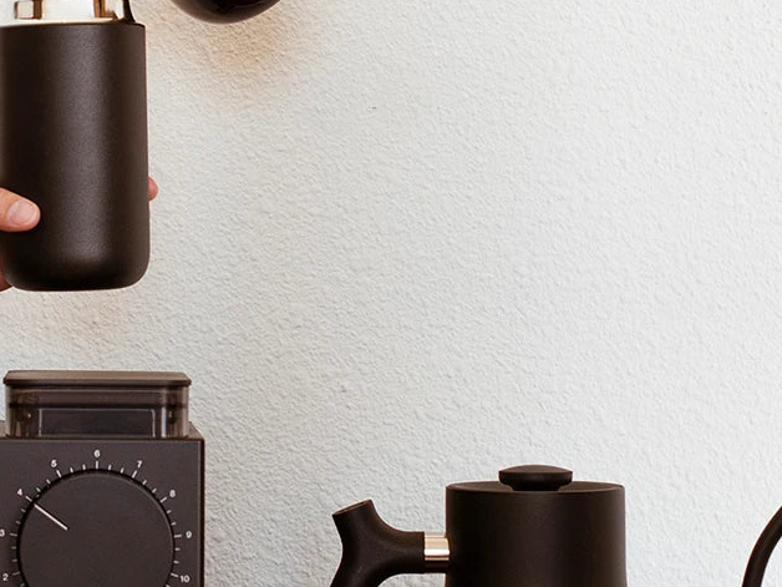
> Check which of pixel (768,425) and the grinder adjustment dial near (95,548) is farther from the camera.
pixel (768,425)
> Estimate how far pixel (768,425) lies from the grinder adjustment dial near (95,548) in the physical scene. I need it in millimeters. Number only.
476
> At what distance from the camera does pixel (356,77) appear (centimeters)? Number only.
152.9
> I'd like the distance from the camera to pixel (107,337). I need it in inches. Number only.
60.2
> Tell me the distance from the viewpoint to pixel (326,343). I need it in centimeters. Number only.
152.6
